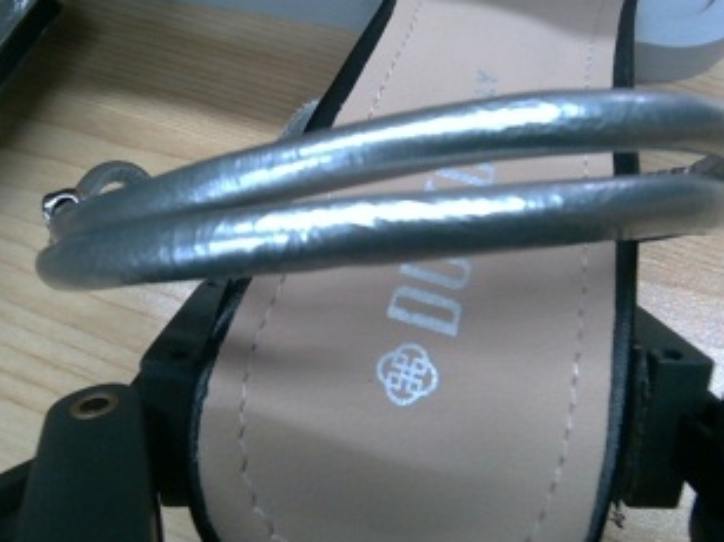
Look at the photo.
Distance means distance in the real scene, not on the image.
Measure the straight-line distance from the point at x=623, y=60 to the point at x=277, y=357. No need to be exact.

69 millimetres

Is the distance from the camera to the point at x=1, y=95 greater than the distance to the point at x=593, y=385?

Yes

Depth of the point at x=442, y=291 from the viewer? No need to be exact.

64 millimetres

